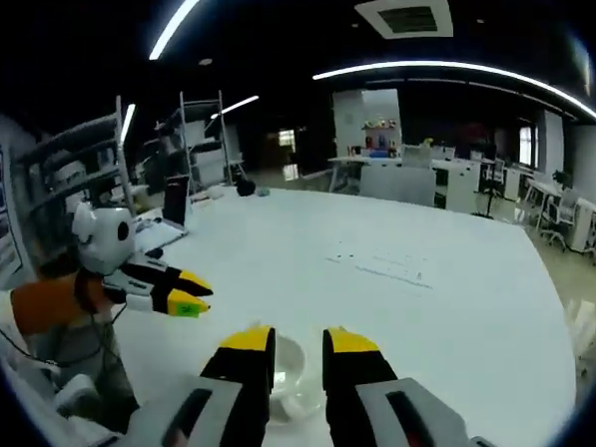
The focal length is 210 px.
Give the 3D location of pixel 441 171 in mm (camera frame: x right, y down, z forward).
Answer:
(2076, -777, 2477)

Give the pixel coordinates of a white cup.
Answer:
(292, 368)

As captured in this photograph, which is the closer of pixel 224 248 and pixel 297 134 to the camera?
pixel 224 248

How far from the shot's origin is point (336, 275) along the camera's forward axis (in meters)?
0.49

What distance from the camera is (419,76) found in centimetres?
326.2

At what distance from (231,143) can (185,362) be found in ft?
18.66

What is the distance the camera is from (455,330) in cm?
27.1

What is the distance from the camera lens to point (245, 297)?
448 mm

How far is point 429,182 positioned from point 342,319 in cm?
94.0

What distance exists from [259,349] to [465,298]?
0.47 metres

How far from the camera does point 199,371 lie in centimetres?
26.2

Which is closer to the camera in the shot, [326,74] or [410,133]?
[326,74]

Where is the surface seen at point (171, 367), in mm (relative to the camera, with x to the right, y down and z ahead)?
(-227, 255, 259)

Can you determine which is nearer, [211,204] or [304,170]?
[211,204]

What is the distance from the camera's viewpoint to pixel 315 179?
11.680ft

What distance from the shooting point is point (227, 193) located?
1585 mm

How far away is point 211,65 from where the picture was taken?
2.48 metres

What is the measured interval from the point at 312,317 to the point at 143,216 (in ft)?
5.27
